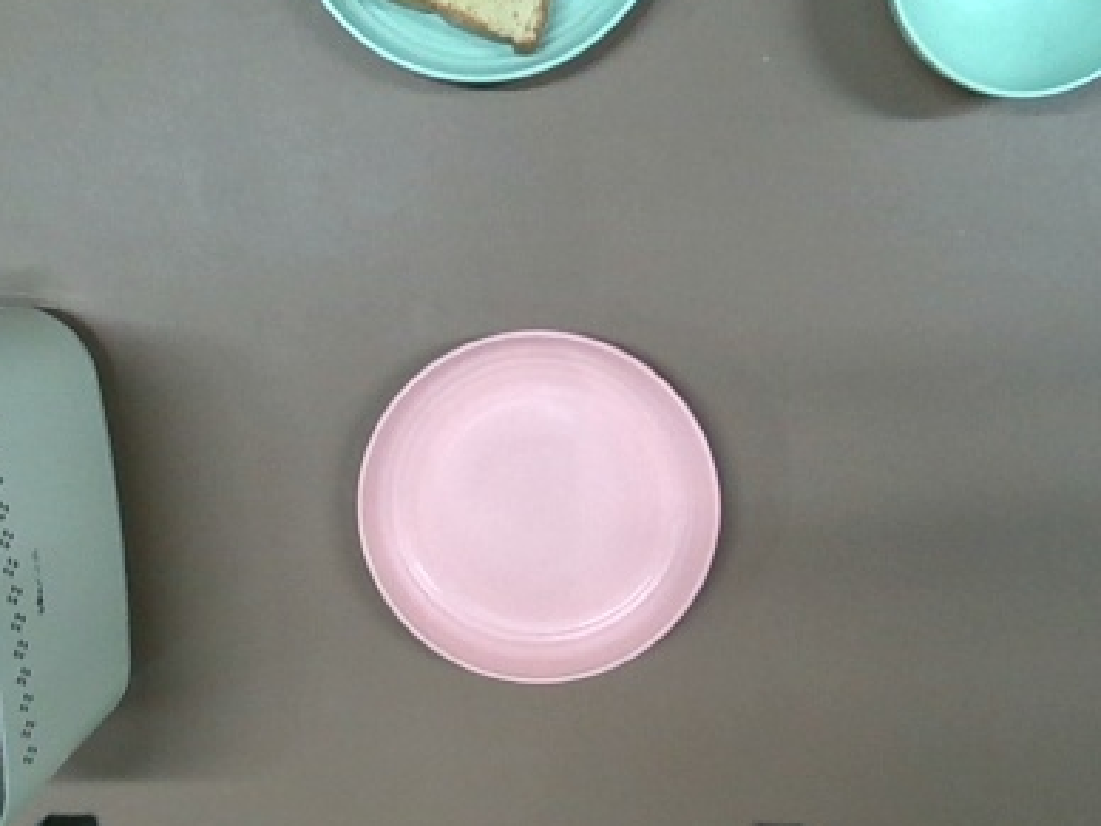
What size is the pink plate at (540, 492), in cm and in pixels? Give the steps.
True span ≈ 20.0 cm
Opposite edges: (358, 508), (719, 508)
Apparent span = 719 − 358 = 361 px
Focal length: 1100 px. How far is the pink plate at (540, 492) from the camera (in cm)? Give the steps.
Depth = focal length × true span / apparent span = 1100 × 20.0 / 361 = 60.9 cm
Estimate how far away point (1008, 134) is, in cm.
57.3
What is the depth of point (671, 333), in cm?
60.5
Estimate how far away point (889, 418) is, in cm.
60.7
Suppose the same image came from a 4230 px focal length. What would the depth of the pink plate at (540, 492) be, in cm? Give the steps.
Depth = focal length × true span / apparent span = 4230 × 20.0 / 361 = 234.3 cm
